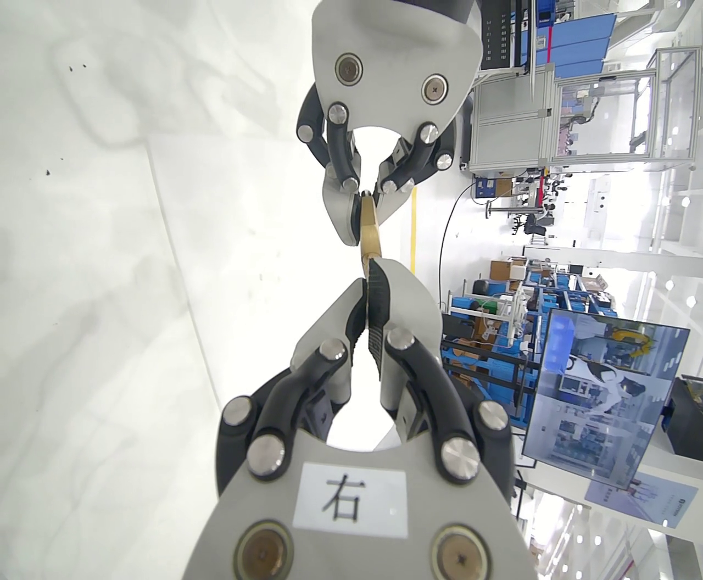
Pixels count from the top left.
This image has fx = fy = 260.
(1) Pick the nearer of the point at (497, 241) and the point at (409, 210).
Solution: point at (409, 210)
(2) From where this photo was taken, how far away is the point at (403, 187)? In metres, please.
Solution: 0.18
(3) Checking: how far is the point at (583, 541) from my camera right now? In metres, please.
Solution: 4.46
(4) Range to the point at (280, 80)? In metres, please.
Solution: 0.28
